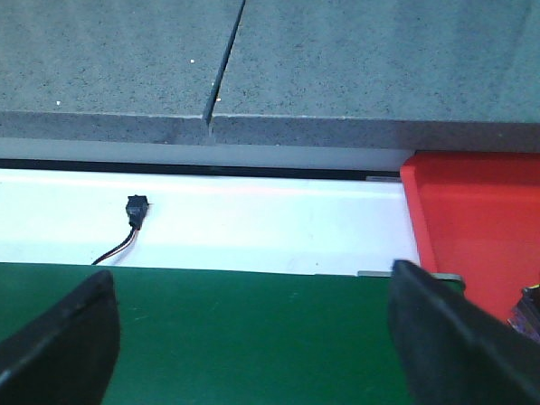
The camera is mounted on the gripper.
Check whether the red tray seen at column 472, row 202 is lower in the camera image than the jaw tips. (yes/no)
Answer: No.
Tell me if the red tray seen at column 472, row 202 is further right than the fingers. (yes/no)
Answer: Yes.
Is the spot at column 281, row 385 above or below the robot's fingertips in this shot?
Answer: In the shot, the spot at column 281, row 385 is below the robot's fingertips.
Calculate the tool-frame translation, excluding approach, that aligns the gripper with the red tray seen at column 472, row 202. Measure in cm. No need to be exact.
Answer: Shift 23 centimeters right and 12 centimeters down.
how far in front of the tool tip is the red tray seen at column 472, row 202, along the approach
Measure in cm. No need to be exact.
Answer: 34 centimeters from the fingertips.
